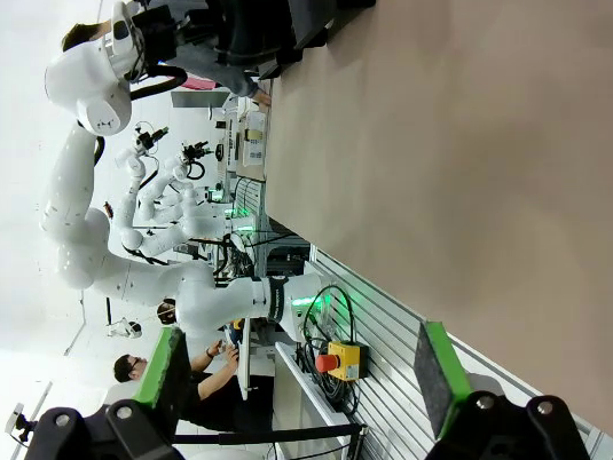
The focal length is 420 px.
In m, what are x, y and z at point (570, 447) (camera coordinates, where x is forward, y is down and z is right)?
(0.074, 0.051, 0.062)

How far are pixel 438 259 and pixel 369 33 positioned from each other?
36.3cm

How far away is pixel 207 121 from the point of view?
482.9 cm

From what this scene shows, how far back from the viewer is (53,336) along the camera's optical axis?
13.245 ft

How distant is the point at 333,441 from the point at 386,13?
0.871 metres

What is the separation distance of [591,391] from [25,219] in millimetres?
5359

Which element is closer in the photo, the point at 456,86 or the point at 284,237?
the point at 456,86

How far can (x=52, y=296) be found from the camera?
432.9cm

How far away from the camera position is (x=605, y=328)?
215mm

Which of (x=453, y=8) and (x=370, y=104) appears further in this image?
(x=370, y=104)

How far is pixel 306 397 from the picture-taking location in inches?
41.23

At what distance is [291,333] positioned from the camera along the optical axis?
42.75 inches

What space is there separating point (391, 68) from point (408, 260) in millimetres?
252

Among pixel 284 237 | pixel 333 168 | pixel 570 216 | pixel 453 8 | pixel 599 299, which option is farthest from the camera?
pixel 284 237

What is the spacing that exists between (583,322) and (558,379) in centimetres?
4.8

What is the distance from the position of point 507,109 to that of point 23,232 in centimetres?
528.9

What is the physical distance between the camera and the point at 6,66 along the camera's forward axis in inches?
156.90

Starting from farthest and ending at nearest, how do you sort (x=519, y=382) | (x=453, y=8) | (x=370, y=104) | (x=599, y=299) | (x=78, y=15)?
(x=78, y=15), (x=370, y=104), (x=519, y=382), (x=453, y=8), (x=599, y=299)

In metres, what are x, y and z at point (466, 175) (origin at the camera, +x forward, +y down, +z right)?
(0.370, -0.051, 0.151)

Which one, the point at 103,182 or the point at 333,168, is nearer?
the point at 333,168

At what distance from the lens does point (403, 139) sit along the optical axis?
484 mm

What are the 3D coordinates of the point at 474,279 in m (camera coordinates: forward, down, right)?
(0.354, 0.045, 0.153)

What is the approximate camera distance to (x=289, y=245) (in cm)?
220.5
